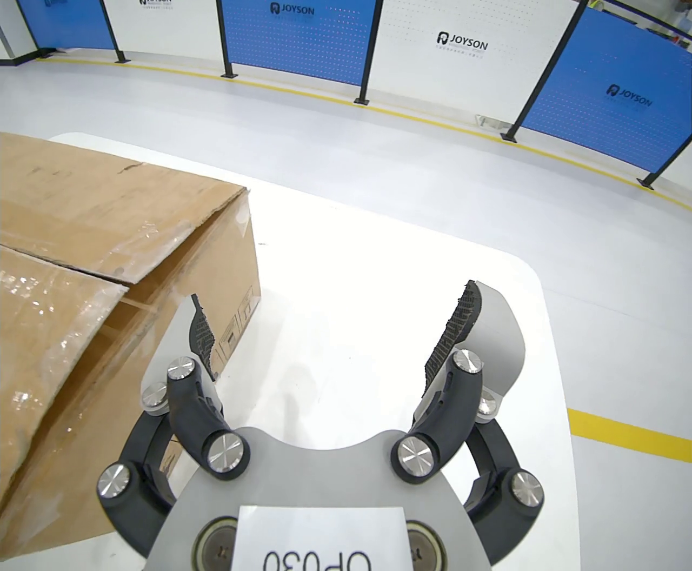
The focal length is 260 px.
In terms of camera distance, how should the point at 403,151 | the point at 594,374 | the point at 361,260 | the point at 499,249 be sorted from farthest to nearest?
the point at 403,151
the point at 499,249
the point at 594,374
the point at 361,260

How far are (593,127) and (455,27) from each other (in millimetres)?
1527

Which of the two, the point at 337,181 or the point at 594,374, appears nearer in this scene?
the point at 594,374

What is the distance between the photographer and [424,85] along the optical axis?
2.249 metres

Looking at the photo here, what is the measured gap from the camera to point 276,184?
1.567 meters

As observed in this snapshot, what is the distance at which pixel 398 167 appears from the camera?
5.991 ft

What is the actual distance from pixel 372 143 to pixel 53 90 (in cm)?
288.9

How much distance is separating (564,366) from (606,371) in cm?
23.0

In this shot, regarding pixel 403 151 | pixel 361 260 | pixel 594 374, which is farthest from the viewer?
pixel 403 151

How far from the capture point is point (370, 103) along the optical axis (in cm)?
244.8

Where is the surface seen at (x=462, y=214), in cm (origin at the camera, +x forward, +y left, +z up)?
(158.4, -81.4, 38.6)

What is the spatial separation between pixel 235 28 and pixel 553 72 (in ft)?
9.274

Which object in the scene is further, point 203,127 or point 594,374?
point 203,127

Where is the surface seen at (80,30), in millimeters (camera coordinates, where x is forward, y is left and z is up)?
(2499, 2728, 2707)

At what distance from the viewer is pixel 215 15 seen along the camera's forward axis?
2262 millimetres

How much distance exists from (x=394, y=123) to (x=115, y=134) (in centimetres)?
214.3

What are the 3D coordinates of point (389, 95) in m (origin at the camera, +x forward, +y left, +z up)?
(2.381, -0.552, 1.705)

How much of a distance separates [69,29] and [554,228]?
16.624 ft

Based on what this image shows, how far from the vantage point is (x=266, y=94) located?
2.367 metres

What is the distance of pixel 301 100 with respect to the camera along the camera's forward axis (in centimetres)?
235.8

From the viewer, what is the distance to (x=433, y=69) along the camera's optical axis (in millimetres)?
2140

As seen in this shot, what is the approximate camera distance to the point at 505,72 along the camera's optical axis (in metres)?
2.008

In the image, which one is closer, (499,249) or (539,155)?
(499,249)
